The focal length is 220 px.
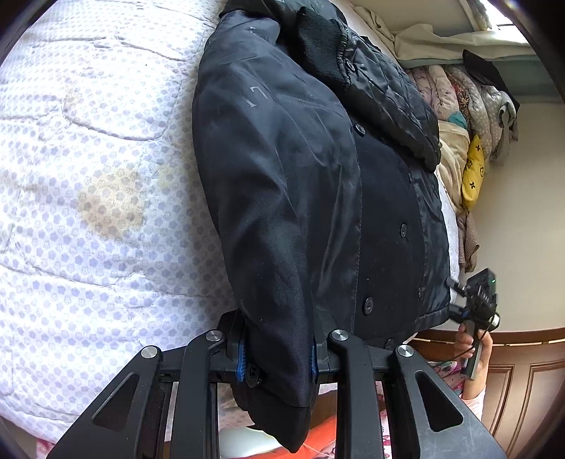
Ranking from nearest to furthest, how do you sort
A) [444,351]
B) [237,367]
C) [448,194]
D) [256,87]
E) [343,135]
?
[237,367], [256,87], [343,135], [448,194], [444,351]

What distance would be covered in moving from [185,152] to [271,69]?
0.071m

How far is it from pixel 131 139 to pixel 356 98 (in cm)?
20.6

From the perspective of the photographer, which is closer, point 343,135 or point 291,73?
point 291,73

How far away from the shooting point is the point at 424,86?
55.1cm

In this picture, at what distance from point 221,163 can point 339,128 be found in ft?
0.363

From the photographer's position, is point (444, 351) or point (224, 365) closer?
point (224, 365)

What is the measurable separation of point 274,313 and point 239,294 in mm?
15

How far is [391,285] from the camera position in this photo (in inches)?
7.39

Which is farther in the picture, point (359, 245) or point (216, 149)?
point (359, 245)

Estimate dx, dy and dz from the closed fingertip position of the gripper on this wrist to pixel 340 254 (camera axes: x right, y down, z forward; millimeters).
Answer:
(43, -25, 9)

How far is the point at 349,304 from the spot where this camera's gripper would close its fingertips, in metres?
0.059

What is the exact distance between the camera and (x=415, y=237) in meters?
0.231

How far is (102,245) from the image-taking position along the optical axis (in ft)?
0.253

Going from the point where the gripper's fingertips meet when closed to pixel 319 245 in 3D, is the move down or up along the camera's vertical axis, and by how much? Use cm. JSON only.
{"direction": "up", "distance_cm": 3.1}

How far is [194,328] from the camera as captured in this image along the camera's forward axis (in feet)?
0.335

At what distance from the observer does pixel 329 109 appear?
14.0cm

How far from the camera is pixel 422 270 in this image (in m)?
0.242

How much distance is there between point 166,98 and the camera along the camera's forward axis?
0.098 m

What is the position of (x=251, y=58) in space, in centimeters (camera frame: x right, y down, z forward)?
(-1.4, -10.2, 9.0)

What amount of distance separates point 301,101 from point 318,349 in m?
0.135

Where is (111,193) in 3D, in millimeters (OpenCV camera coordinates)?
(-78, -22, 80)

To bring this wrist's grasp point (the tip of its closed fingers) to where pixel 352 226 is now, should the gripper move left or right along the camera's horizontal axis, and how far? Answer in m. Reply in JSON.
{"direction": "right", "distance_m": 0.054}

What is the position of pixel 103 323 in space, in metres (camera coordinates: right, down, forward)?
(-0.082, 0.040, 0.073)

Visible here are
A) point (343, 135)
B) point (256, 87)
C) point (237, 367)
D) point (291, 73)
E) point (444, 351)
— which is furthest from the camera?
point (444, 351)

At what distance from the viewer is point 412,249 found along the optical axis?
8.76 inches

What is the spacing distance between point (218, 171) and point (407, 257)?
221mm
